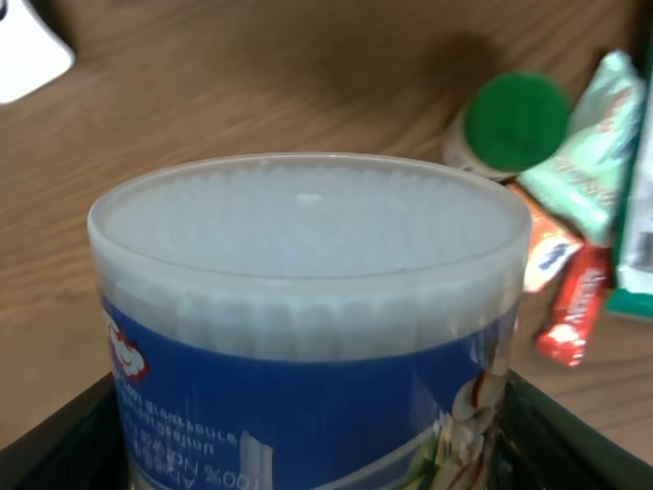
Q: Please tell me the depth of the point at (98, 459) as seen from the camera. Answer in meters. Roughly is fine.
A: 0.08 meters.
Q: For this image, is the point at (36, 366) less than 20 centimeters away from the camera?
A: No.
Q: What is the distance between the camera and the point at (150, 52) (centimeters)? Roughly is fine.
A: 40 centimeters.
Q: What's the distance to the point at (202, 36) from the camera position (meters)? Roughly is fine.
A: 0.40 meters.
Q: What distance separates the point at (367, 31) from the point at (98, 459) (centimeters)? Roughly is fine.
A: 40 centimeters.
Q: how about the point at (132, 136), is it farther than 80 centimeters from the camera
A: No.
